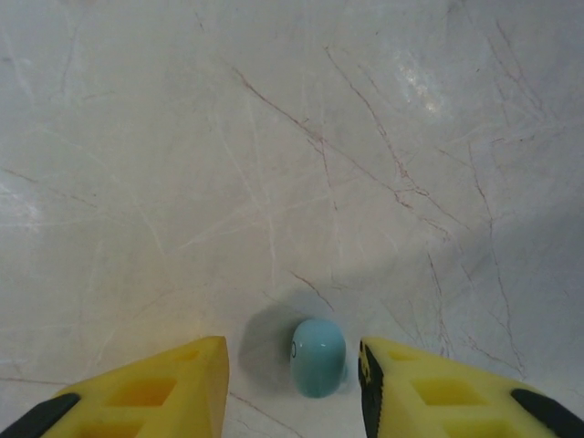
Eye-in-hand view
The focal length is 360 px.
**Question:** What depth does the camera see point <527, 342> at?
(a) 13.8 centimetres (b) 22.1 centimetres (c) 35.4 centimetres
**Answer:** (a) 13.8 centimetres

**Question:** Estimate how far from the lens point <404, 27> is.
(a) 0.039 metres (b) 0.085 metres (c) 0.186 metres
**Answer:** (b) 0.085 metres

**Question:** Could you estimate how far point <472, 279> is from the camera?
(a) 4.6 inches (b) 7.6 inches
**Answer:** (a) 4.6 inches

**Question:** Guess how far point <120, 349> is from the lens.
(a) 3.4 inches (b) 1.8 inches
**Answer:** (a) 3.4 inches

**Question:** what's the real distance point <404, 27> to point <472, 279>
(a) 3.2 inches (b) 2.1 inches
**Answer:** (a) 3.2 inches

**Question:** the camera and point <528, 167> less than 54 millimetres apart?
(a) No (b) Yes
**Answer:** (a) No

